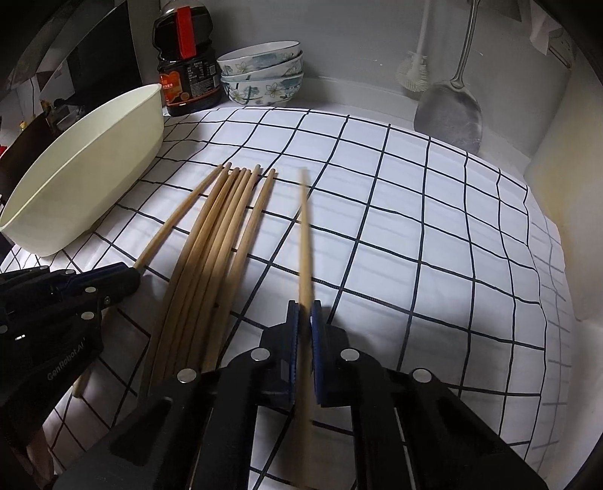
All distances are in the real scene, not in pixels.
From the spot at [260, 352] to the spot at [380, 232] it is 0.123 meters.
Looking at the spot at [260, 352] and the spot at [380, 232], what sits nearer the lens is the spot at [260, 352].
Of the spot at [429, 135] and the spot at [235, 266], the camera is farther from the spot at [429, 135].
